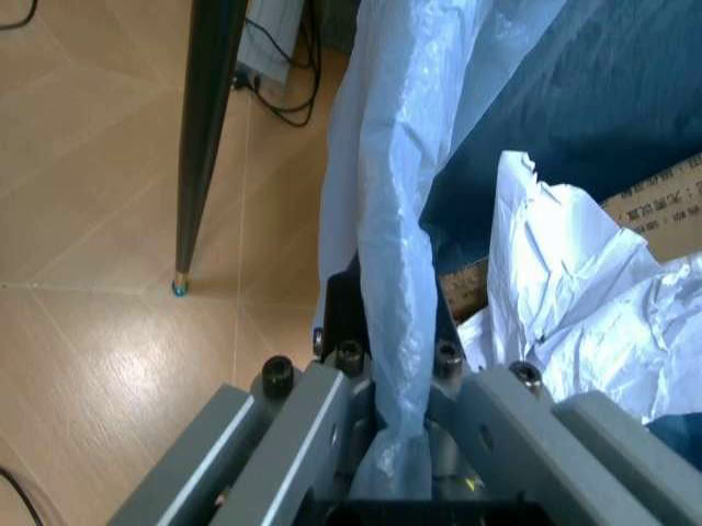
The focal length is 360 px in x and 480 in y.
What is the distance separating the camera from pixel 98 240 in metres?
0.72

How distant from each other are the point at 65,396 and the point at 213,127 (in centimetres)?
54.1

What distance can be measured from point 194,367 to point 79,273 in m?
0.26

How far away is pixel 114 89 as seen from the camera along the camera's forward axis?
2.635ft

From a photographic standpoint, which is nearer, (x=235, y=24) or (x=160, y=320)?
(x=235, y=24)

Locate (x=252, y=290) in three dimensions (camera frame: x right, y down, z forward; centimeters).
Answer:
(-22.2, 4.5, 82.0)

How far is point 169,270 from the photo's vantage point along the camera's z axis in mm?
764

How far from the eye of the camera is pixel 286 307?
0.84 m

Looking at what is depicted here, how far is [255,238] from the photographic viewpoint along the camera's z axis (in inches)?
33.41

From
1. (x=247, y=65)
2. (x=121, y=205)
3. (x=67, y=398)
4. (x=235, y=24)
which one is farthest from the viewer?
(x=247, y=65)

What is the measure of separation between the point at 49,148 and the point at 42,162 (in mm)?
28

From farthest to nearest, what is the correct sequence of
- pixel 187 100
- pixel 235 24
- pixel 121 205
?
pixel 121 205
pixel 187 100
pixel 235 24

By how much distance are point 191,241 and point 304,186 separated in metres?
0.38

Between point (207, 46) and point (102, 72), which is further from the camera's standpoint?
point (102, 72)

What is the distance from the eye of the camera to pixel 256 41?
0.91m

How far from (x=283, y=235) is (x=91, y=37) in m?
0.55

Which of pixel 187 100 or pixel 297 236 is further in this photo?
pixel 297 236

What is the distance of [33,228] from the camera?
689mm

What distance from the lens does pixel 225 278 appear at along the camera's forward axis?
80.3cm

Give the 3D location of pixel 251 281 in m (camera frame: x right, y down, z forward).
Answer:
(-0.225, 0.028, 0.824)

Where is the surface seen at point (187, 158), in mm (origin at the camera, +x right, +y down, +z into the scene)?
(-200, -99, 436)

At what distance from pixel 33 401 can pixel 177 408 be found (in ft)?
0.78

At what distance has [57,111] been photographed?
2.462ft
